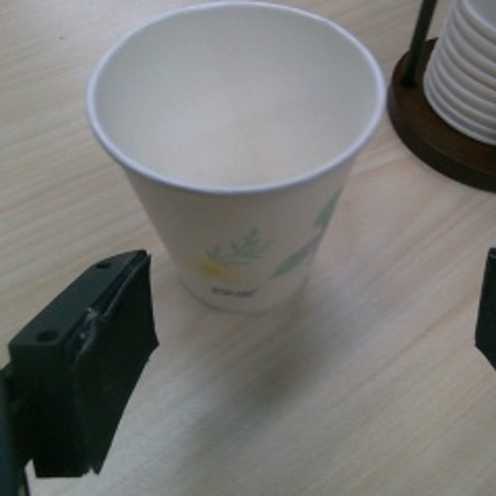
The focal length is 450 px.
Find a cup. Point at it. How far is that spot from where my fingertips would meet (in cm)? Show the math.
Where the fingertips would meet: pixel (311, 277), depth ~ 11.4 cm
Cup: pixel (238, 89), depth ~ 14.7 cm
Ahead = object depth - fingertip depth = 14.7 - 11.4 = 3.3 cm
Right of the fingertips ~ -2.1 cm
Down from the fingertips ~ -5.9 cm
Distance = sqrt(ahead**2 + right**2 + down**2) = sqrt(3.3**2 + (-2.1)**2 + (-5.9)**2) = 7.1 cm
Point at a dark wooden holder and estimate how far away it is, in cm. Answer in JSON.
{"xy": [466, 160], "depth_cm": 19.7}
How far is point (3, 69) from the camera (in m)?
0.234
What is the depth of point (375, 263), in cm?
17.9
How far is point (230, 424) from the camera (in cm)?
14.4
